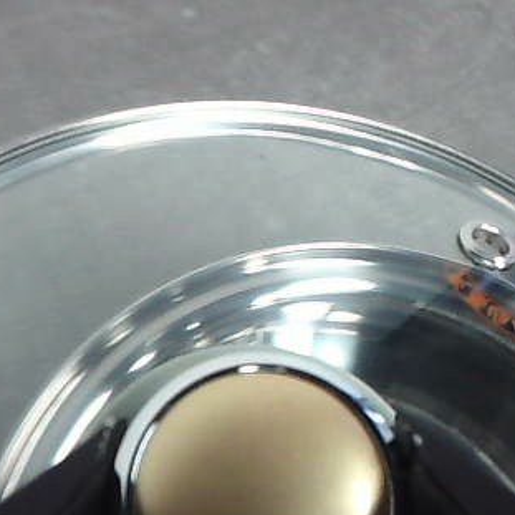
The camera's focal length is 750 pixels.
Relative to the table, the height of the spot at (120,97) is 0.0 centimetres.
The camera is 38.0 centimetres above the table.
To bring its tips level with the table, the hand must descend 25.4 centimetres.
